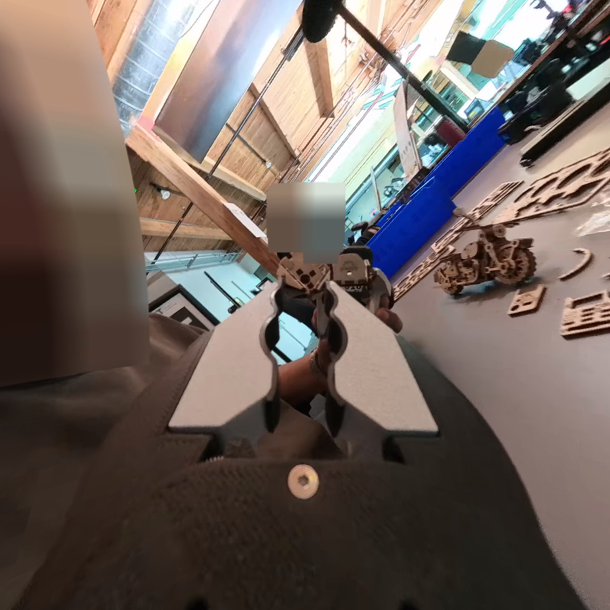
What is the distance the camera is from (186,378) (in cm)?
7.6

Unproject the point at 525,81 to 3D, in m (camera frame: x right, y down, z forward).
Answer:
(1.733, -1.750, 2.007)

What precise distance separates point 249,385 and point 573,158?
19.94 inches

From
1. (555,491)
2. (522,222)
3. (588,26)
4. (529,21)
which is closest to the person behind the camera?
(555,491)

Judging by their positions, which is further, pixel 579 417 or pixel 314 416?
pixel 314 416

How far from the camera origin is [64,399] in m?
0.223

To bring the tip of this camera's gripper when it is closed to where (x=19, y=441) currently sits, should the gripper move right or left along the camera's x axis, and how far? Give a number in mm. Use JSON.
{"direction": "left", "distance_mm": 212}

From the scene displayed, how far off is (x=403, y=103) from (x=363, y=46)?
5.352 meters

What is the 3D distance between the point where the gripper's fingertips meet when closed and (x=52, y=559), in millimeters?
131

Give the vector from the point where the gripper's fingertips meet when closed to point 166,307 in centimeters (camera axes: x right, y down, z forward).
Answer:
(-45.9, 2.1, 69.3)

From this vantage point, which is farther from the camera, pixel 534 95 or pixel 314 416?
pixel 534 95

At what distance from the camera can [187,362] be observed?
0.082 meters

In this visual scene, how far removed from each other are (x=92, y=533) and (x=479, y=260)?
0.322 metres

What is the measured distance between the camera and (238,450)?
0.058 m

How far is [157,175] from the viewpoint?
3323 millimetres

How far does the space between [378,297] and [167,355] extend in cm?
26.8

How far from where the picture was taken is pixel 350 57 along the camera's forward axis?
15.259 feet

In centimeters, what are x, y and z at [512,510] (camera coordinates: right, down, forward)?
(4.0, 4.0, 4.9)

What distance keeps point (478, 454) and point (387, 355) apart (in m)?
0.034

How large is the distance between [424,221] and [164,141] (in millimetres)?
2661

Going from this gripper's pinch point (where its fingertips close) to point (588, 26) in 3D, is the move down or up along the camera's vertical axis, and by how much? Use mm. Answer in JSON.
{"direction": "up", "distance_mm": 1507}

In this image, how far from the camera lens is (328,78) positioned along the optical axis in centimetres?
443.4

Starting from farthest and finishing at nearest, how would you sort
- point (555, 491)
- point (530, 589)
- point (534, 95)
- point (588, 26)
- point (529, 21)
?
point (529, 21), point (588, 26), point (534, 95), point (555, 491), point (530, 589)

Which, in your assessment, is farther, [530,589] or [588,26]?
[588,26]

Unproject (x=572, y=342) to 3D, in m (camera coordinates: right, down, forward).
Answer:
(0.164, 0.023, 0.157)

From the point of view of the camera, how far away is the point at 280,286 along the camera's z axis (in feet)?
0.411

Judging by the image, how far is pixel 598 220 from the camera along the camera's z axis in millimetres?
206
